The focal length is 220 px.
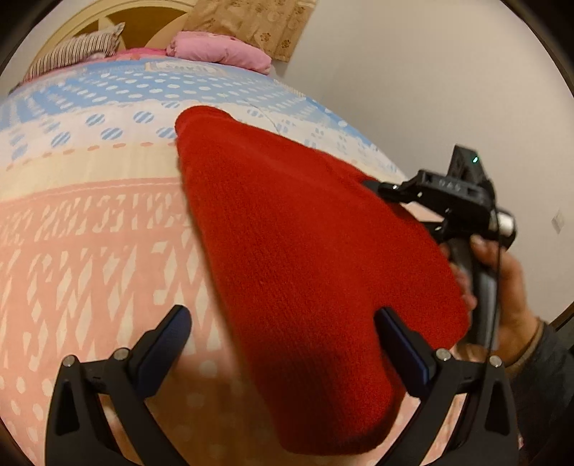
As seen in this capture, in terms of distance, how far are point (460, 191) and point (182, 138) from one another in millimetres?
266

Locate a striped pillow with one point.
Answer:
[78,50]

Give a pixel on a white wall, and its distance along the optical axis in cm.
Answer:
[430,90], 82.9 cm

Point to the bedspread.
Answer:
[89,233]

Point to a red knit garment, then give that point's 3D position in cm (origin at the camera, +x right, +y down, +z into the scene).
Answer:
(297, 251), at (0.9, 0.3, 10.9)

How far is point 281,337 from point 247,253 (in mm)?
44

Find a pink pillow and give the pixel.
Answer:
[222,50]

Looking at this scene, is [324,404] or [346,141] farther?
[346,141]

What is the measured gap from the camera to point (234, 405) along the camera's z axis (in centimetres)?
8.9

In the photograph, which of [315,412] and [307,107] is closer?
[315,412]

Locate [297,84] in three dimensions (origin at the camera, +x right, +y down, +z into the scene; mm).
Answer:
(155, -1417, 1552)

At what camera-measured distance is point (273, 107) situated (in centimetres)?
43.5

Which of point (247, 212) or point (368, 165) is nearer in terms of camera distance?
point (247, 212)

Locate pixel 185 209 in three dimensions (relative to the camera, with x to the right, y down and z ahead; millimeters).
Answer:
(-73, -27, 155)

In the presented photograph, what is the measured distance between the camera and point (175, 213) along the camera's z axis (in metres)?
0.149

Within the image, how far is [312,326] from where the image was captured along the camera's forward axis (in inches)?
3.53

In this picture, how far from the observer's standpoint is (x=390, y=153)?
1.242 m

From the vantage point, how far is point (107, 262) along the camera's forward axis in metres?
0.105

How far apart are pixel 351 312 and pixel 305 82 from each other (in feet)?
6.839

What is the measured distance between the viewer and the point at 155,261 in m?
0.119

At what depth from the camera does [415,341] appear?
76mm

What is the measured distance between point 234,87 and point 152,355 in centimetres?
63.7
